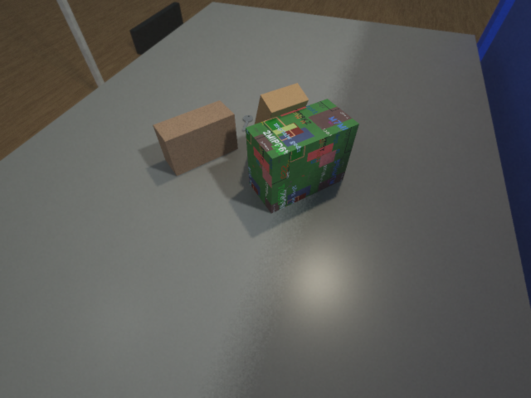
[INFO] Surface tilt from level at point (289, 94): 19°
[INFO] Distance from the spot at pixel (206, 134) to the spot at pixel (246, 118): 14.3 cm
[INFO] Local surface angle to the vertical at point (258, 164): 0°
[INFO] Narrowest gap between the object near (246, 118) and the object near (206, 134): 3.4 cm
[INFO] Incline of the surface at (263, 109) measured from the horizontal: 89°
